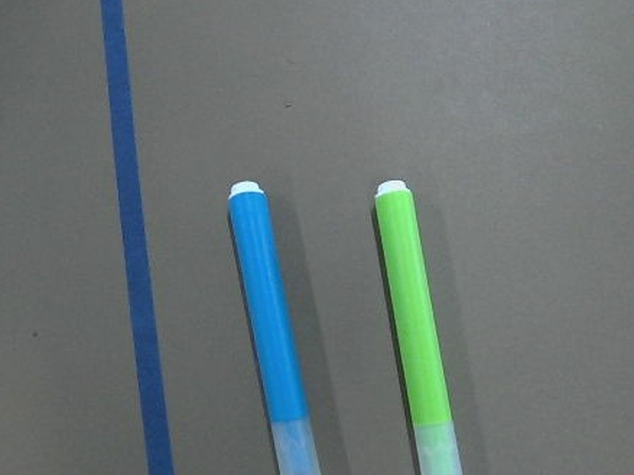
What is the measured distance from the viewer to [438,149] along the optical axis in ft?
0.943

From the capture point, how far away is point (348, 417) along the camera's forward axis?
26.4 centimetres

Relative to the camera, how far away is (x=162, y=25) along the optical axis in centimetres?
31.1

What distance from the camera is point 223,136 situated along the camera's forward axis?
11.67 inches

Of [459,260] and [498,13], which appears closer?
[459,260]

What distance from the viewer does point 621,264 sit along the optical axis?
27.0 cm

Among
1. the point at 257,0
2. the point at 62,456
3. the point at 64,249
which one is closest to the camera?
the point at 62,456

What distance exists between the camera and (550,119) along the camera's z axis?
0.942ft

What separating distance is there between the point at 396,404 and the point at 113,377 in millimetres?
116

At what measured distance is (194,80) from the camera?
30.4cm

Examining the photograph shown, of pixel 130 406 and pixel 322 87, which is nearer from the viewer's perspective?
pixel 130 406

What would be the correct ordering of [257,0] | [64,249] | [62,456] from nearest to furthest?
[62,456], [64,249], [257,0]

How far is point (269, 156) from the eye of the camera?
29.3 centimetres

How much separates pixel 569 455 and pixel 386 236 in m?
0.111

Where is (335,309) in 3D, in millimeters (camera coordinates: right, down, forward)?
(8, 30, 275)

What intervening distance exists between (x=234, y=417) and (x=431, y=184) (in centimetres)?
12.7

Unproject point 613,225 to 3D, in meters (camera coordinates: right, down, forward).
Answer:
(0.123, -0.005, 0.274)

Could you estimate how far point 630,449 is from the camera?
0.831ft

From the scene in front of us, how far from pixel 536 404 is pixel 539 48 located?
6.08 inches

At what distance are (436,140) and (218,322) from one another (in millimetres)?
121

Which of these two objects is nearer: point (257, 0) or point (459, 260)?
point (459, 260)

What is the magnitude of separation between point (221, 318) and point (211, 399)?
0.033m

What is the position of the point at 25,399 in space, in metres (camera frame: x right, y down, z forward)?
(-0.120, 0.067, 0.275)
